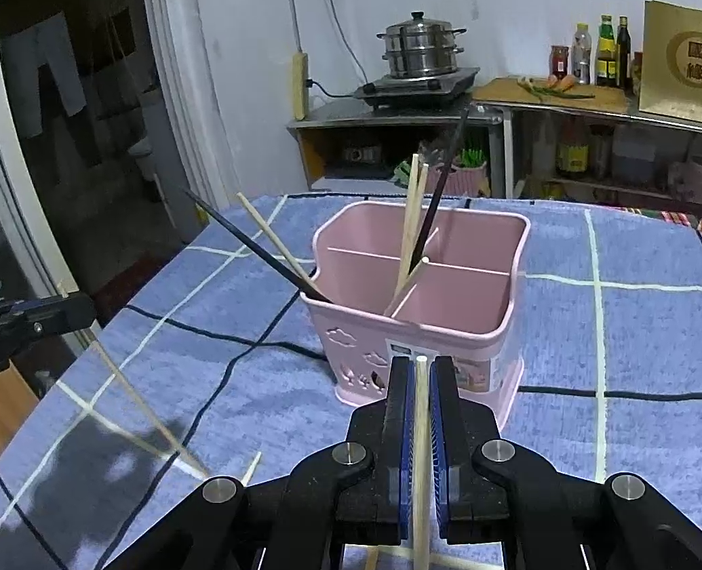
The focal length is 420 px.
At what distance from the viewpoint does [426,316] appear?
0.298 m

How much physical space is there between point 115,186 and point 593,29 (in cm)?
352.1

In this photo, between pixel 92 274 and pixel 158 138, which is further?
pixel 92 274

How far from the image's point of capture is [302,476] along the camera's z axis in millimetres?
75

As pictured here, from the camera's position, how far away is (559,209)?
50.7 cm

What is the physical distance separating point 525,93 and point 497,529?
122.8cm

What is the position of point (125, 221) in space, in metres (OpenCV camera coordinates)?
(-1.809, -0.472, 2.947)

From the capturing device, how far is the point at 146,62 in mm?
2384

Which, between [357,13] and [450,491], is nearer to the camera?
[450,491]

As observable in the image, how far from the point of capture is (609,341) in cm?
32.5

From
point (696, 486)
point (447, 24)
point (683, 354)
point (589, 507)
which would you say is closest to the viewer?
point (589, 507)

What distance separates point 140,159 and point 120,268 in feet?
2.303

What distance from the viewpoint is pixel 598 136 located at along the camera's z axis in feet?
3.847

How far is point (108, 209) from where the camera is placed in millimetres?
3090

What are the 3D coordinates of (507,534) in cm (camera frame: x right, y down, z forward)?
(2.7, 4.7, 6.3)

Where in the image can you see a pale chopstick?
(420, 502)

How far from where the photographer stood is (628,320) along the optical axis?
0.337 m

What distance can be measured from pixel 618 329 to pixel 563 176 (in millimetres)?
1180

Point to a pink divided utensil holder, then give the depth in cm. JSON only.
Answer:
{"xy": [420, 306], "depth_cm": 29.5}
